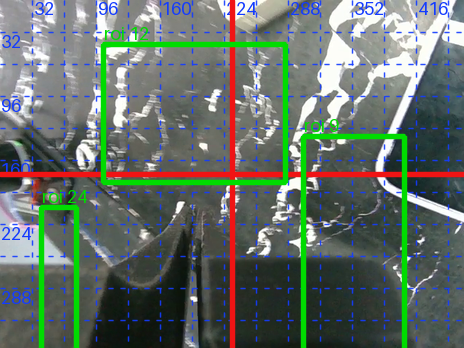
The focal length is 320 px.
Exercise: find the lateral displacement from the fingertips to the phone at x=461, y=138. 118 mm right
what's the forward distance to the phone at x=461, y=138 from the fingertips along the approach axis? 17 mm
